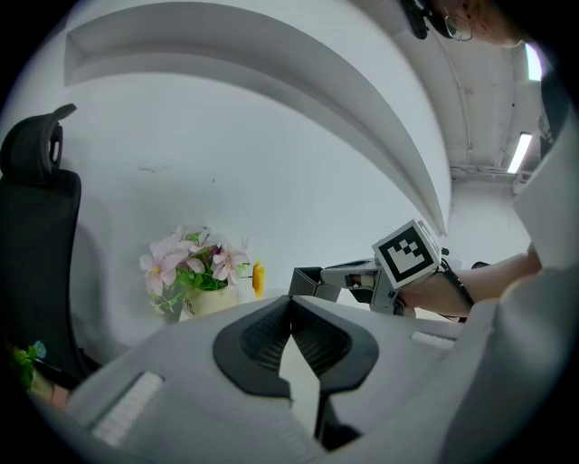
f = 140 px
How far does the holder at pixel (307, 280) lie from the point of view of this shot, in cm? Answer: 27.9 centimeters
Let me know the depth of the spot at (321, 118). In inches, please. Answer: 15.0 inches
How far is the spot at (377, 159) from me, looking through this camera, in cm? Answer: 55.3 centimeters
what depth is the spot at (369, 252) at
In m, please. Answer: 0.656 meters
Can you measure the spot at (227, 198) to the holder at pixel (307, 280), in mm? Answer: 271 millimeters
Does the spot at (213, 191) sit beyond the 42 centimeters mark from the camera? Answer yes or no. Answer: no
